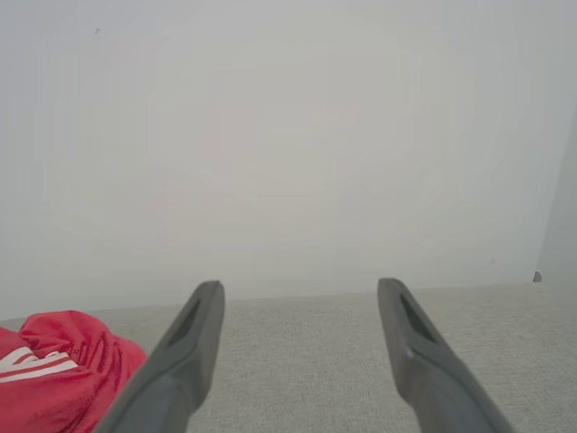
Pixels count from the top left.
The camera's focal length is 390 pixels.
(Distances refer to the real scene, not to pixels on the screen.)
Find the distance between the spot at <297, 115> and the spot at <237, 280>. About 295 millimetres.
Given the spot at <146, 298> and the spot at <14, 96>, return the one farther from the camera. The spot at <146, 298>.
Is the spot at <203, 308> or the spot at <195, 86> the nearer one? The spot at <203, 308>.
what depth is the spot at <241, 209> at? About 632 millimetres.
